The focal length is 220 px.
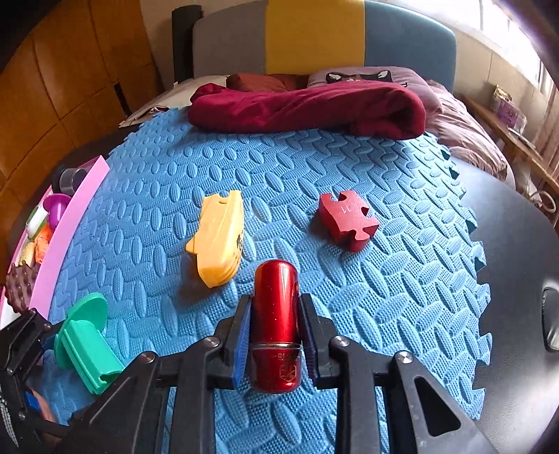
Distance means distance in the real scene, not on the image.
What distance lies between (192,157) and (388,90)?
0.24m

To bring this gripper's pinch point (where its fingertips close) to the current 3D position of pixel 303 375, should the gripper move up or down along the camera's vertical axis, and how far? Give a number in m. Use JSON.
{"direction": "down", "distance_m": 0.038}

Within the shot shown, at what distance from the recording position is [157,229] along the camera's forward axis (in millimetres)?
171

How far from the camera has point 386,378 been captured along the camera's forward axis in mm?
62

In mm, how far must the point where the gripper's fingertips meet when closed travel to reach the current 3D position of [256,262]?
33

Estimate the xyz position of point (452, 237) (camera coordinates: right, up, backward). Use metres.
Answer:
(0.161, 0.006, -0.146)

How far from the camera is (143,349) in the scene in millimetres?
114

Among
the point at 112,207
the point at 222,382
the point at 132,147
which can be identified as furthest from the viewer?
the point at 132,147

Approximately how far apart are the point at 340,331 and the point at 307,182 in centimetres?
12.8

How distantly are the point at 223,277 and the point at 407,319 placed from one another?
0.12 metres

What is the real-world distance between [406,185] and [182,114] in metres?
0.39

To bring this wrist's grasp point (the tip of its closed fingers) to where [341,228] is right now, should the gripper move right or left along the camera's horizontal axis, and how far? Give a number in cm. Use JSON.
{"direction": "right", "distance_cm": 4.2}

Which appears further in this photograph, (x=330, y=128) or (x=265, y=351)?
(x=330, y=128)

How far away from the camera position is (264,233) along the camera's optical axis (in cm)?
15.9

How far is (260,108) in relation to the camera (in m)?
0.23

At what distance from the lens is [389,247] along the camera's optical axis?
0.477 feet

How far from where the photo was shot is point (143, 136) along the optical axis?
0.30 metres

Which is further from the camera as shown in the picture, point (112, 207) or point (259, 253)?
point (112, 207)

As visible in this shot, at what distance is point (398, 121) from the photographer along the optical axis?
19.0cm

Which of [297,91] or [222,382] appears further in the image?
[297,91]

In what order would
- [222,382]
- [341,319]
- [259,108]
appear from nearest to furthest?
[222,382], [341,319], [259,108]

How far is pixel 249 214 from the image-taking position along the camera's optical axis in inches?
6.72

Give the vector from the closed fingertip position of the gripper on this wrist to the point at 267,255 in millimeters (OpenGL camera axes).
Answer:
(-7, 28, -20)

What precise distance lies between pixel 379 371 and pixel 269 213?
0.446ft

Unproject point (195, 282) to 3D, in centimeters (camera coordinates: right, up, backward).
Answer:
(-5.5, -2.7, -14.2)

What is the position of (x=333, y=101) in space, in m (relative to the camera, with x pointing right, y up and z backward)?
(0.065, 0.158, -0.195)

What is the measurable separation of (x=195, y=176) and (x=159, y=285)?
4.78 inches
